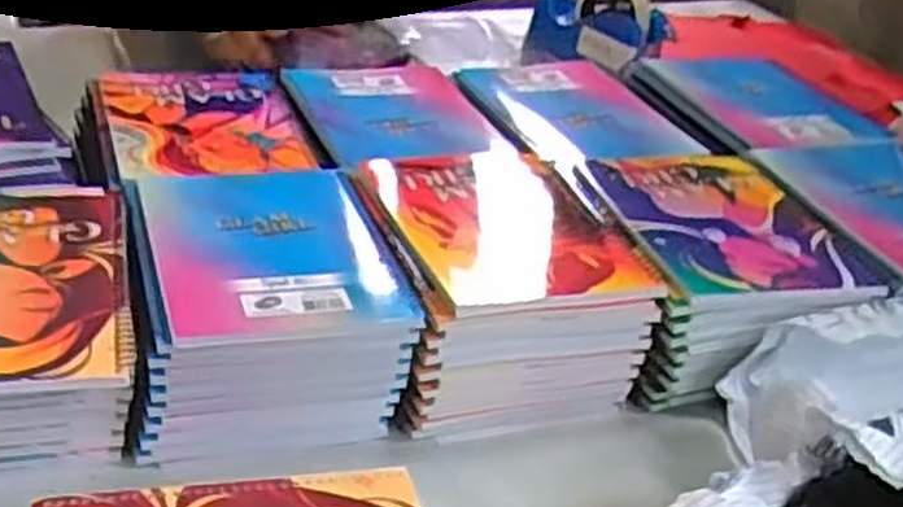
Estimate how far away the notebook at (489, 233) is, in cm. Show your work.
Edges: (352, 173), (664, 295)
Real span: about 23.5 cm
Span in pixels = sqrt((664 - 352)^2 + (295 - 173)^2) = 335 px
Focal length: about 1030 px
Depth = focal length * real span / span in pixels = 1030 * 23.5 / 335 = 72.3 cm
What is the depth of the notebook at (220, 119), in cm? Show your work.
Edges: (104, 125), (295, 114)
Real span: about 15.4 cm
Span in pixels = sqrt((295 - 104)^2 + (125 - 114)^2) = 191 px
Depth = focal length * real span / span in pixels = 1030 * 15.4 / 191 = 83.0 cm
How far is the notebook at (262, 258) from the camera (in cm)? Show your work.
Edges: (135, 182), (421, 322)
Real span: about 20.4 cm
Span in pixels = sqrt((421 - 135)^2 + (322 - 182)^2) = 318 px
Depth = focal length * real span / span in pixels = 1030 * 20.4 / 318 = 66.1 cm
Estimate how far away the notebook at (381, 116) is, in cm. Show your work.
Edges: (279, 75), (510, 149)
Real span: about 20.3 cm
Span in pixels = sqrt((510 - 279)^2 + (149 - 75)^2) = 243 px
Depth = focal length * real span / span in pixels = 1030 * 20.3 / 243 = 86.0 cm
